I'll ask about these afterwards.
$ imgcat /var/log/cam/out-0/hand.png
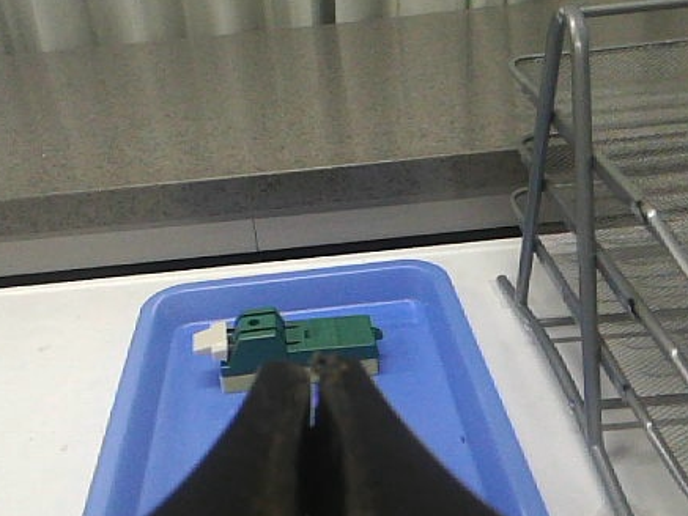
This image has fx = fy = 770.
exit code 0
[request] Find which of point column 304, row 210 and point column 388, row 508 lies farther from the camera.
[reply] point column 304, row 210
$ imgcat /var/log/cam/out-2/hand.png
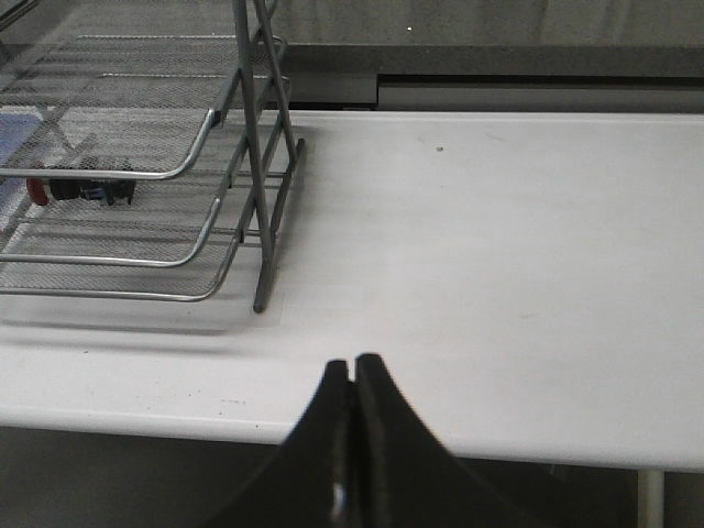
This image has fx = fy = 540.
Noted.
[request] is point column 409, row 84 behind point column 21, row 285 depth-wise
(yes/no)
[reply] yes
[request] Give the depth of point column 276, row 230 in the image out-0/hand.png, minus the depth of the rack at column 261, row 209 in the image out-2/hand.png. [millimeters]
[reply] 257
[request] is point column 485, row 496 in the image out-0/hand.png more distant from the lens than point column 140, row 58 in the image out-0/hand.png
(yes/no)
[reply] no
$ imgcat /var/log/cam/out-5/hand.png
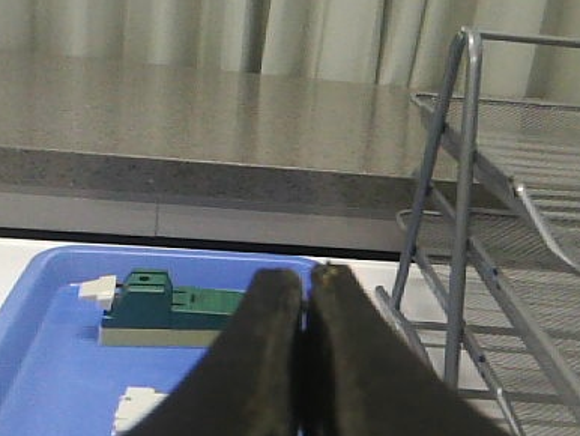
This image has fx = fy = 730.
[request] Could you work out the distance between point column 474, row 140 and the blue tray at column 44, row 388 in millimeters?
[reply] 334
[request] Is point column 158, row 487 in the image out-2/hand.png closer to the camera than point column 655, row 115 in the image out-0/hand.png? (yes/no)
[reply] no
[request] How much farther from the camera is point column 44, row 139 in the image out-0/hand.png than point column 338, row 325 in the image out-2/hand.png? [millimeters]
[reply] 383
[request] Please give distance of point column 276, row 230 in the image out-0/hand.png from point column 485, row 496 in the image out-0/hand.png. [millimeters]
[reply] 358
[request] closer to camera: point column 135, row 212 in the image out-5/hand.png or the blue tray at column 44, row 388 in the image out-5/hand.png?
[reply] blue tray at column 44, row 388 in the image out-5/hand.png
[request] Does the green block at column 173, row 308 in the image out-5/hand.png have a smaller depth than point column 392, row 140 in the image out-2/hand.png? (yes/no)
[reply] yes
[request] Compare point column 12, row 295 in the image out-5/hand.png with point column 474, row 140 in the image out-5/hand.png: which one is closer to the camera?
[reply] point column 474, row 140 in the image out-5/hand.png
